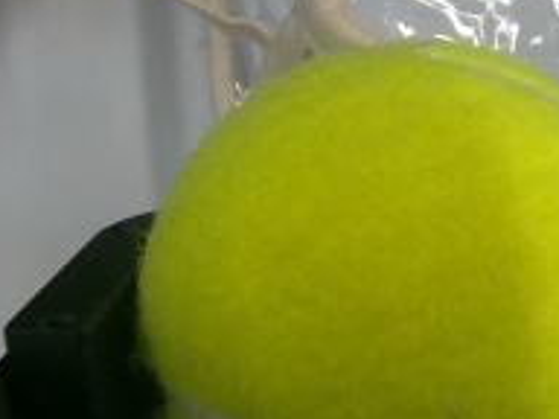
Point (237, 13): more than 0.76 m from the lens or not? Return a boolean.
False

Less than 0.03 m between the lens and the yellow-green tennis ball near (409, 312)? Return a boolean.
False

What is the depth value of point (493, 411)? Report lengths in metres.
Approximately 0.060 m

